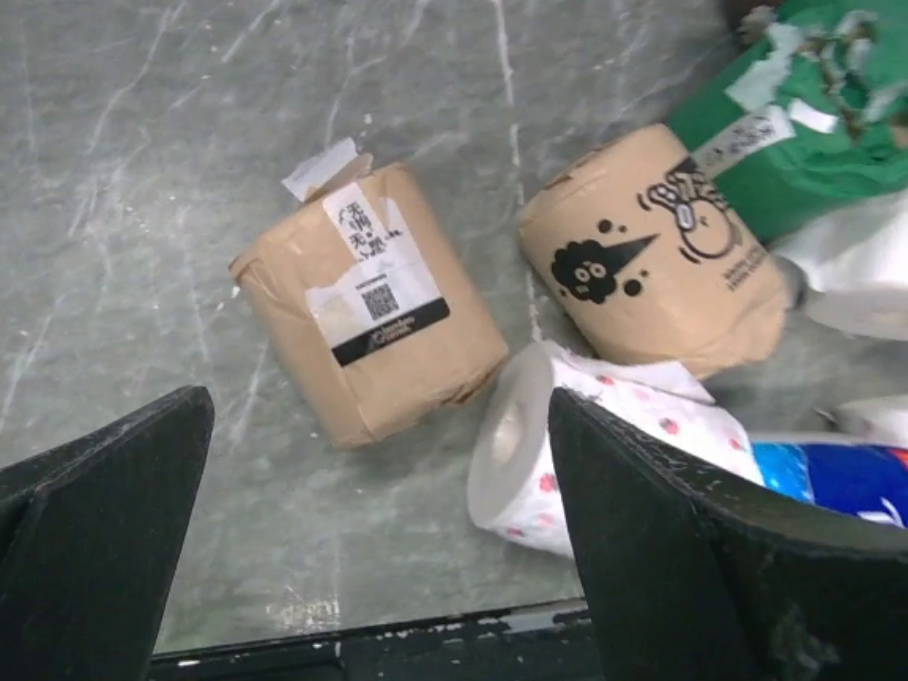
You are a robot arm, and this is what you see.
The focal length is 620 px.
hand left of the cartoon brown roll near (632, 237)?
yes
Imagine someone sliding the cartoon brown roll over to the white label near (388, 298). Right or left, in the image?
left
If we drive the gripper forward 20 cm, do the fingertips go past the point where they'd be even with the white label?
yes
